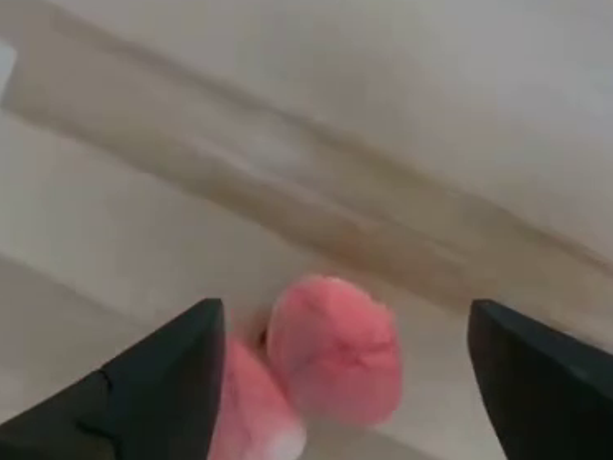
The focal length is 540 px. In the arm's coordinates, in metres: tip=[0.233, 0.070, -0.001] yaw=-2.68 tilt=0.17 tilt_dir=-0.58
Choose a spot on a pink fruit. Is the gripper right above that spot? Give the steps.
Pink fruit: at (322, 366)
Where the gripper would land: (362, 320)
Gap right in the picture ≈ -0.008 m
Gap up in the picture ≈ -0.009 m
Picture right, in the arm's axes = (cos(yaw), sin(yaw)) = (cos(-2.68), sin(-2.68)) = (-0.895, -0.445)
Picture up, in the arm's axes = (-sin(yaw), cos(yaw)) = (0.445, -0.895)
Move = gap right × picture right + gap up × picture up = -0.008 × (-0.895, -0.445) + (-0.009) × (0.445, -0.895) = (0.003, 0.012) m
Target = tip + move = (0.233, 0.070) + (0.003, 0.012) = (0.236, 0.082) m
Distance to move = √(0.003² + 0.012²) = 0.012 m
Lined up (within 0.02 m)? 0.012 < 0.02, so yes
